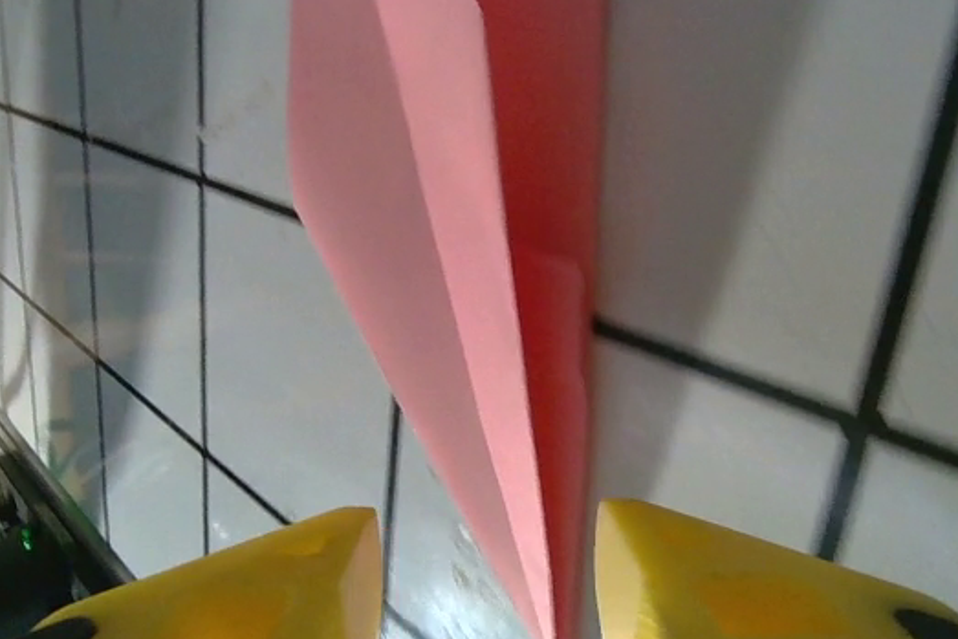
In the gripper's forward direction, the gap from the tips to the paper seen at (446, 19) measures 0.089 m.
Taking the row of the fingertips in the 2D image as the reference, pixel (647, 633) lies below it.
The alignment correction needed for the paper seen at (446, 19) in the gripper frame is 0.007 m left and 0.053 m up.
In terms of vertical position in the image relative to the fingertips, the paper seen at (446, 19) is further up.
